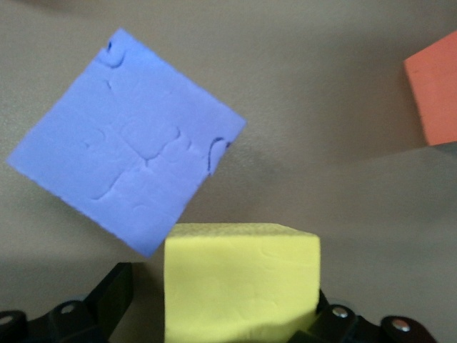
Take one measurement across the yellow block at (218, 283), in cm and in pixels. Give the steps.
True size ≈ 5.7 cm
Edge pixels: (164, 283), (319, 283)
Apparent size = 319 - 164 = 155 px
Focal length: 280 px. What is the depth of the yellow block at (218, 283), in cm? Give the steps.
Distance from the camera = focal length * true size / apparent size = 280 * 5.7 / 155 = 10.3 cm
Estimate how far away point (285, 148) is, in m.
0.170
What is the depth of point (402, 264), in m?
0.176
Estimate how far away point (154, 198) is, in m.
0.096
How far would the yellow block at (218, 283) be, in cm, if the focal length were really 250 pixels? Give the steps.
Distance from the camera = focal length * true size / apparent size = 250 * 5.7 / 155 = 9.2 cm
